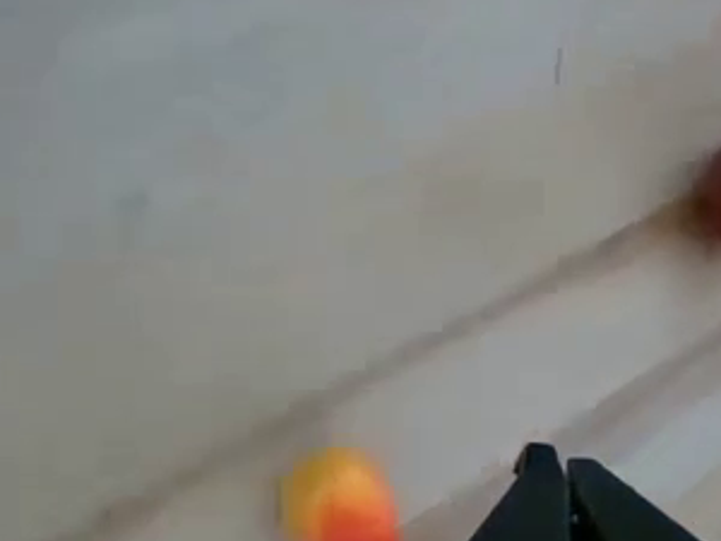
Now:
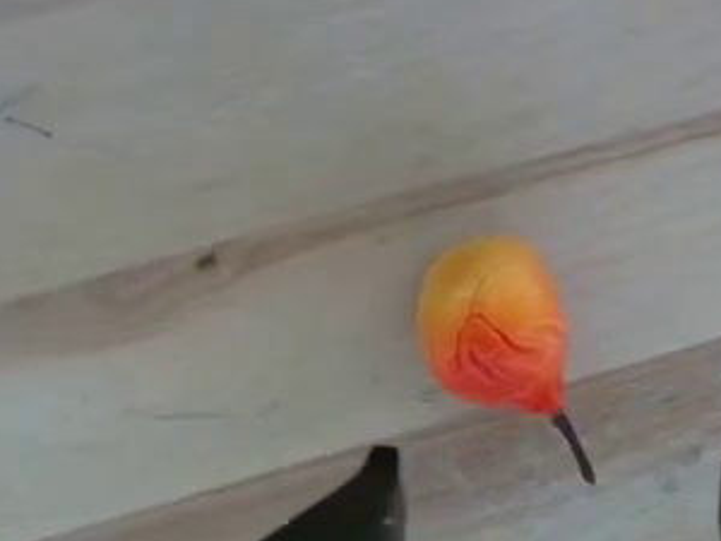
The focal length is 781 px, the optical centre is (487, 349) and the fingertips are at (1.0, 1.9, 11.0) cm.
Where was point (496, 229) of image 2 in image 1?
[327, 439]
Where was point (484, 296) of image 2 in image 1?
[337, 490]
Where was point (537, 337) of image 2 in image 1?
[375, 509]
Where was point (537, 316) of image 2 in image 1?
[372, 494]
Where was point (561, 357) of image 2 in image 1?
[392, 517]
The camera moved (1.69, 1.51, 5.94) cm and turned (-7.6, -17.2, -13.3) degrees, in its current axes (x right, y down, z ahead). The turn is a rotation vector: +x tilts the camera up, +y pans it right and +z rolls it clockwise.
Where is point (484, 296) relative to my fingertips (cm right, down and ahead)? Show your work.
Same point in image 1: (337, 490)
Lens distortion: small
Corrected for the turn = (337, 490) rotated by (7.6, 17.2, 13.3) degrees = (557, 373)
Parallax in y = 373 − 296 = 77 px
Pixels from centre = 373 − 349 = 24 px
Depth = (focal length × move down − pixels from centre × move ahead) ÷ parallax = (781 × 1.51 − 24 × 5.94) ÷ 77 = (1179.31 − 142.56) ÷ 77 = 1036.75 ÷ 77 = 13.5 cm
Right of the camera = (x − centre x) × depth ÷ focal length = (484 − 487) × 13.5 ÷ 781 = -0.1 cm
Down from the camera = (y − centre y) × depth ÷ focal length = (296 − 349) × 13.5 ÷ 781 = -0.9 cm
From the fingertips = (right, down, depth) − fingertips = (-0.1, -0.9, 13.5) − (1.0, 1.9, 11.0) = (-1.1, -2.8, 2.5) cm
Would closing now pinch that exact spot? no
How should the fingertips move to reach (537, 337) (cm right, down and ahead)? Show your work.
Same point in image 1: (375, 509)
Lens distortion: small
Corrected for the turn = (375, 509) rotated by (7.6, 17.2, 13.3) degrees = (588, 401)
Parallax in y = 401 − 337 = 64 px
Pixels from centre = 401 − 349 = 52 px
Depth = (focal length × move down − pixels from centre × move ahead) ÷ parallax = (781 × 1.51 − 52 × 5.94) ÷ 64 = (1179.31 − 308.88) ÷ 64 = 870.43 ÷ 64 = 13.6 cm
Right of the camera = (x − centre x) × depth ÷ focal length = (537 − 487) × 13.6 ÷ 781 = 0.9 cm
Down from the camera = (y − centre y) × depth ÷ focal length = (337 − 349) × 13.6 ÷ 781 = -0.2 cm
From the fingertips = (right, down, depth) − fingertips = (0.9, -0.2, 13.6) − (1.0, 1.9, 11.0) = (-0.1, -2.1, 2.6) cm
Would closing now pinch that exact spot? no
